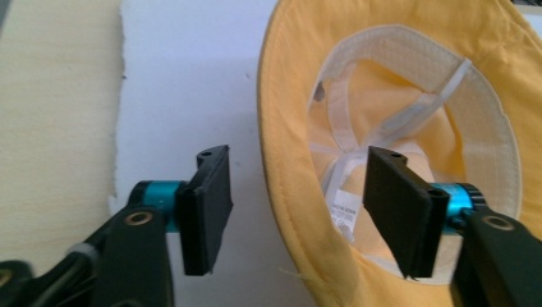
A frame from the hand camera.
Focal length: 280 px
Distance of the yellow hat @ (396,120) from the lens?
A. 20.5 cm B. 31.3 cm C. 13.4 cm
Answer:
A
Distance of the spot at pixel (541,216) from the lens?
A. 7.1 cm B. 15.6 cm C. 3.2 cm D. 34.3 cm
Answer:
B
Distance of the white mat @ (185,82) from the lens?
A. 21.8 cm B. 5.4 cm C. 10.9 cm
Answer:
A
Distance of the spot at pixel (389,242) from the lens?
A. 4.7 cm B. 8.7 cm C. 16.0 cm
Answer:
B
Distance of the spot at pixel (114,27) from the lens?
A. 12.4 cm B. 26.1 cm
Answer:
B
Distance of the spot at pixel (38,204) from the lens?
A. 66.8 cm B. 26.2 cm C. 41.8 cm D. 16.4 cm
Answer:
D
